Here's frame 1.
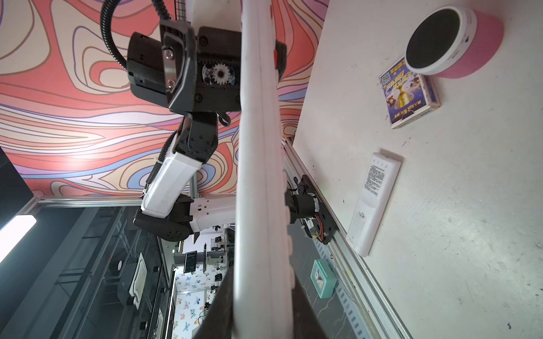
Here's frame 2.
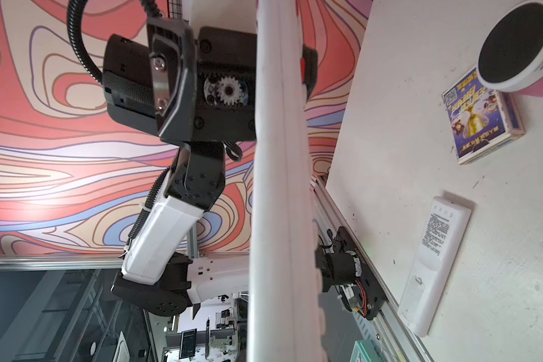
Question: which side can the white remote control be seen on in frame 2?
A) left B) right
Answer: B

